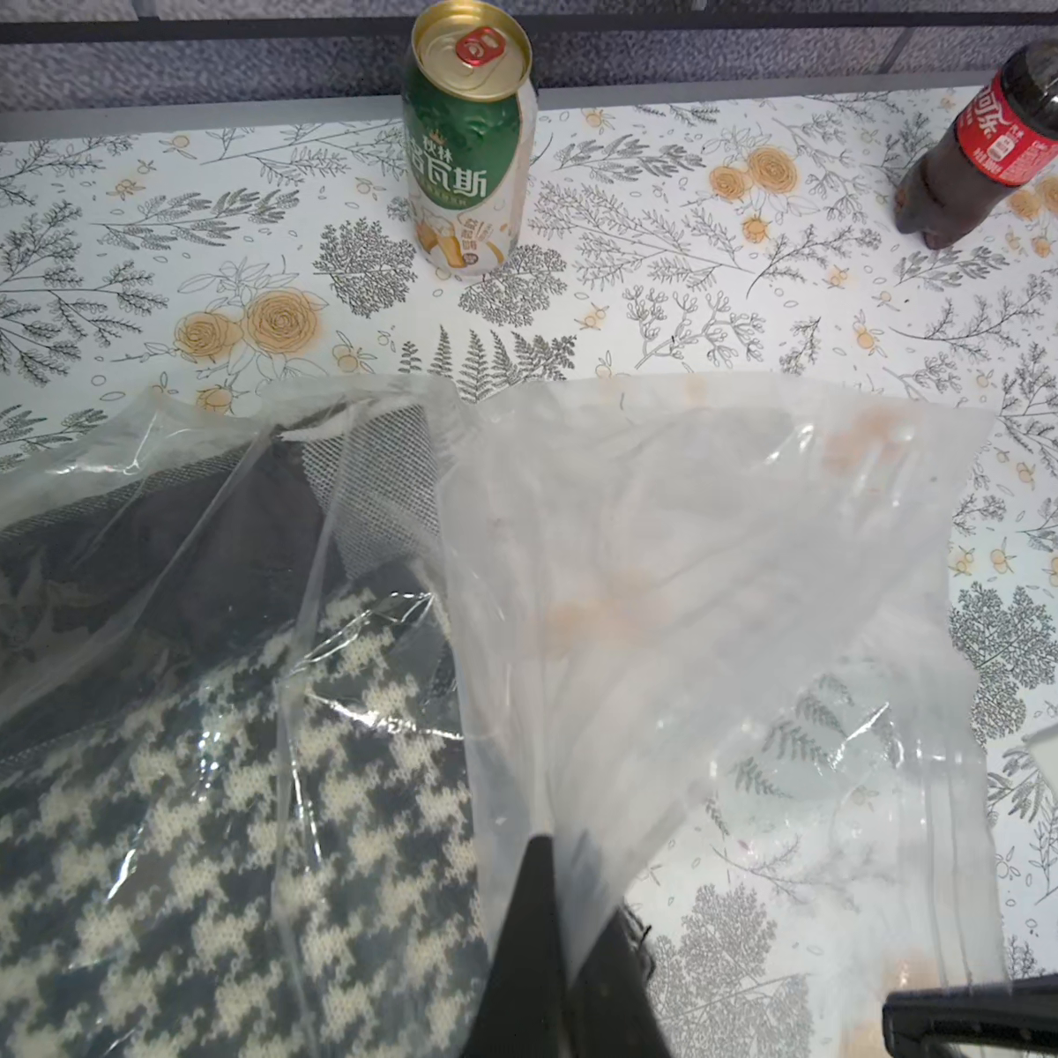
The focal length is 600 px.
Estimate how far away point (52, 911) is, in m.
0.190
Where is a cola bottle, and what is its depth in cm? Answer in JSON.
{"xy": [1033, 108], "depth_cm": 35.0}
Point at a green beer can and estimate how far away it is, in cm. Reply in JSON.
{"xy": [469, 100], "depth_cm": 26.1}
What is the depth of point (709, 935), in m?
0.299
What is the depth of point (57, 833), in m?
0.195
